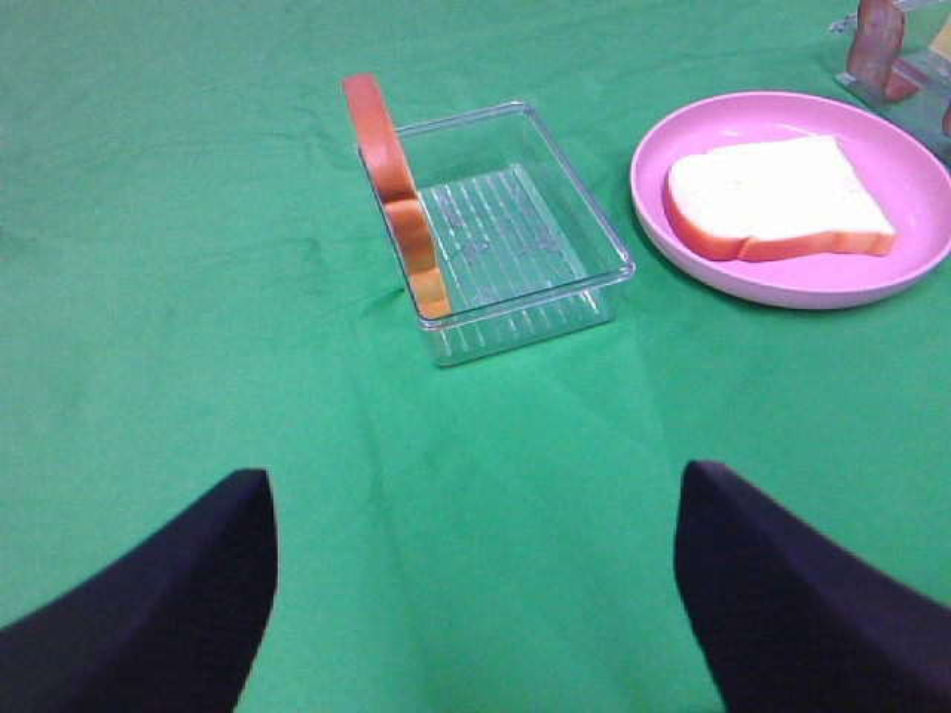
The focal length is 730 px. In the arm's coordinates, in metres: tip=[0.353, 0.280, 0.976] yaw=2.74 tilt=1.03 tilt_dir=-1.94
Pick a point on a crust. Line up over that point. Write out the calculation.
Crust: pixel (708, 245)
Going straight down, the gripper lands: below the picture
Offset right in the picture ≈ 0.148 m
Offset up in the picture ≈ 0.289 m
Picture right, in the arm's axes = (cos(yaw), sin(yaw)) = (cos(2.74), sin(2.74)) = (-0.920, 0.391)
Picture up, in the arm's axes = (-sin(yaw), cos(yaw)) = (-0.391, -0.920)
Move = offset right × picture right + offset up × picture up = 0.148 × (-0.920, 0.391) + 0.289 × (-0.391, -0.920) = (-0.249, -0.208) m
Goal = tip + move = (0.353, 0.280) + (-0.249, -0.208) = (0.104, 0.072) m
Length of the move = √((-0.249)² + (-0.208)²) = 0.324 m
Lined up before the move (within 0.02 m)? 0.324 ≥ 0.02, so no
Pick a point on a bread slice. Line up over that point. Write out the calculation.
Bread slice: pixel (761, 201)
Going straight down, the gripper lands: below the picture
Offset right in the picture ≈ 0.188 m
Offset up in the picture ≈ 0.322 m
Picture right, in the arm's axes = (cos(yaw), sin(yaw)) = (cos(2.74), sin(2.74)) = (-0.920, 0.391)
Picture up, in the arm's axes = (-sin(yaw), cos(yaw)) = (-0.391, -0.920)
Move = offset right × picture right + offset up × picture up = 0.188 × (-0.920, 0.391) + 0.322 × (-0.391, -0.920) = (-0.299, -0.223) m
Goal = tip + move = (0.353, 0.280) + (-0.299, -0.223) = (0.054, 0.057) m
Length of the move = √((-0.299)² + (-0.223)²) = 0.373 m
Lined up before the move (within 0.02 m)? 0.373 ≥ 0.02, so no
